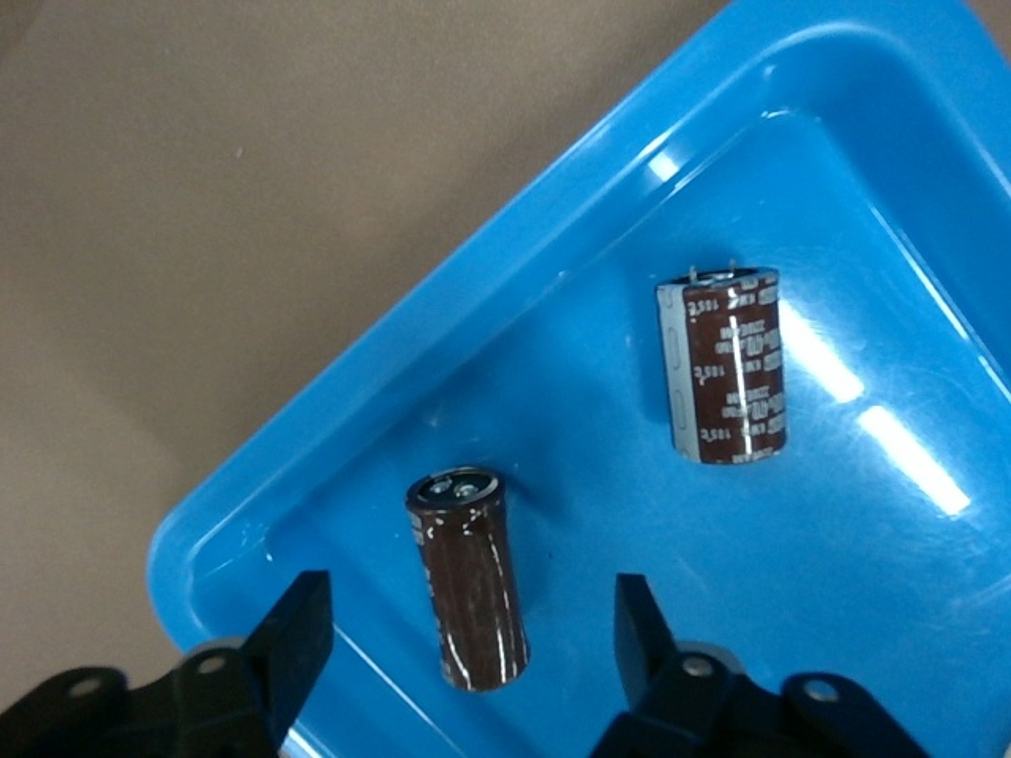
The dark brown capacitor at [469, 580] to the tray at [476, 338], how far?

0.069 m.

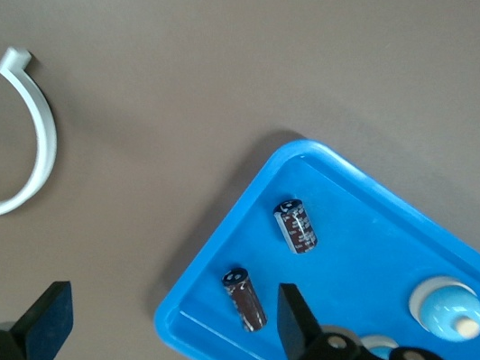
The white curved clamp at [46, 144] to the capacitors at [244, 298], how far?

0.248 m.

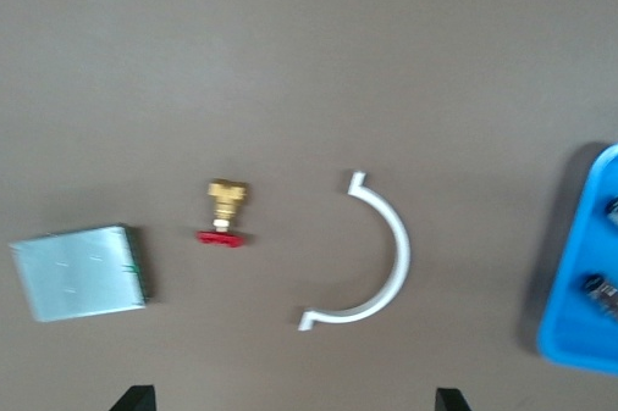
The clip at [403, 256] to the box at [78, 273], how far?

0.371 m.

